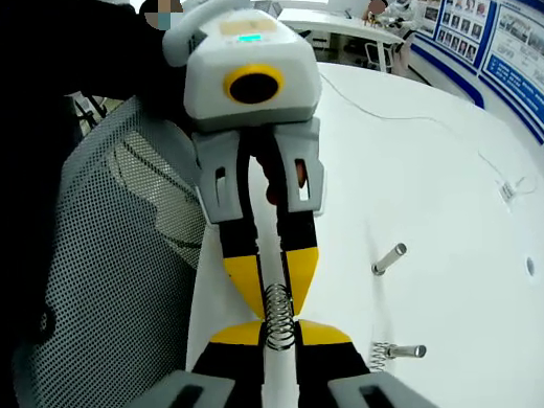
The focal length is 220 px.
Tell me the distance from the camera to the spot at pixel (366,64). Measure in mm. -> 1863
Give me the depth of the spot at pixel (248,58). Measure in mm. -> 77
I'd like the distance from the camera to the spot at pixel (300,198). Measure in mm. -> 134
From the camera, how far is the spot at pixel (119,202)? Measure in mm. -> 194
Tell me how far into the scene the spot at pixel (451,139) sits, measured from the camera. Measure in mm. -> 376
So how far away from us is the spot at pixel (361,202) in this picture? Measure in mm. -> 275
